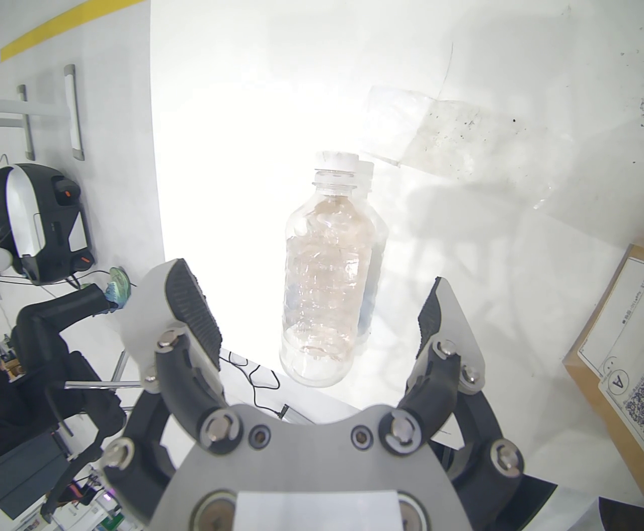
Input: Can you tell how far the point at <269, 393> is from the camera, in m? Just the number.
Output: 1.292
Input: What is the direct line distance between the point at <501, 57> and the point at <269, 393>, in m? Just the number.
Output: 1.460
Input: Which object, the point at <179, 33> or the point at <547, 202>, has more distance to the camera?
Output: point at <179, 33>
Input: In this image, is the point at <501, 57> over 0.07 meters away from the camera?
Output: yes
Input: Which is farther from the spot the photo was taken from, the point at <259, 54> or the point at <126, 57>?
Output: point at <126, 57>
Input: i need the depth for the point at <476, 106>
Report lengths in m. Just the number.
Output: 0.147
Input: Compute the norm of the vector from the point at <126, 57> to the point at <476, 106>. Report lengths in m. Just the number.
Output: 1.469
